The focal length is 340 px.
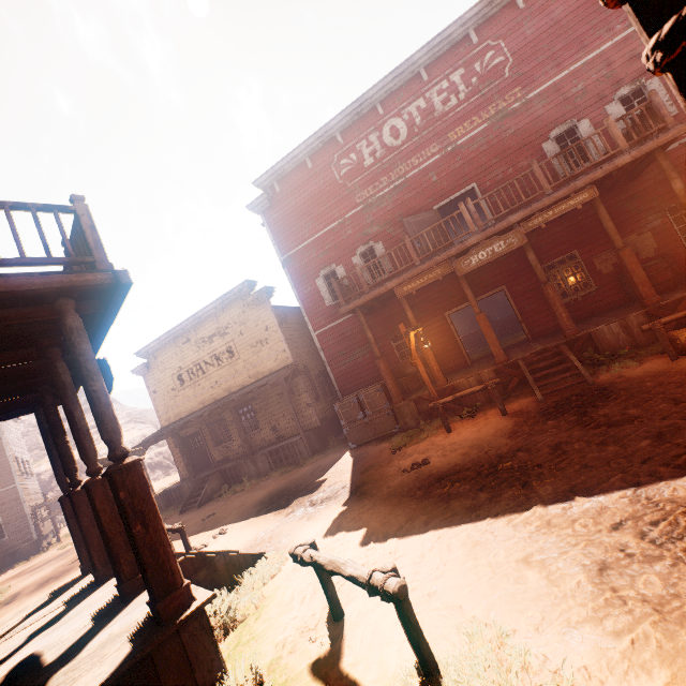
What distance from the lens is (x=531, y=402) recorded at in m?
8.95

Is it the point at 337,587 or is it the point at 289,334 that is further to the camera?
the point at 289,334

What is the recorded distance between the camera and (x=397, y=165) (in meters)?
14.2

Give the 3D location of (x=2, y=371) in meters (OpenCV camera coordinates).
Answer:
(-5.24, 0.44, 5.29)

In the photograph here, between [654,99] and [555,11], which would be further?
[555,11]

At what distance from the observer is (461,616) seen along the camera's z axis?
128 inches

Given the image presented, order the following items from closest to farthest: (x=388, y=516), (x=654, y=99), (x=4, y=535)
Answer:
(x=388, y=516)
(x=654, y=99)
(x=4, y=535)

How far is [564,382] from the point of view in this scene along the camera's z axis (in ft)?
31.0

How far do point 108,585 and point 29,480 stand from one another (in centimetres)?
3159

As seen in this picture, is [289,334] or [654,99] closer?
[654,99]

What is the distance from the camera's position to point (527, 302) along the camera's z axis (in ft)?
41.7

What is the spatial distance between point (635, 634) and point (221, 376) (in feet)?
59.3

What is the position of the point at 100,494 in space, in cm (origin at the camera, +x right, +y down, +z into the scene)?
(-339, 212, 479)

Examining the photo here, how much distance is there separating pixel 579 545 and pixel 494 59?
51.6 feet

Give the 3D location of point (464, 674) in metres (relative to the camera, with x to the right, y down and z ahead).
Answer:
(0.94, 2.56, 2.65)

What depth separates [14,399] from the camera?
680 cm

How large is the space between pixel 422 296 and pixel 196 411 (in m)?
13.5

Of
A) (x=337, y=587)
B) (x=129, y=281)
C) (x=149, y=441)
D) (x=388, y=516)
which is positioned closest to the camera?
(x=129, y=281)

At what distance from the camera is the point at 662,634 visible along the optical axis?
2389mm

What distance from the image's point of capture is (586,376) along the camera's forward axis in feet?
27.2

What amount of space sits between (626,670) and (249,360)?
660 inches

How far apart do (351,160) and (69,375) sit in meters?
13.7

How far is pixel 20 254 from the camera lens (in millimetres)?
3717
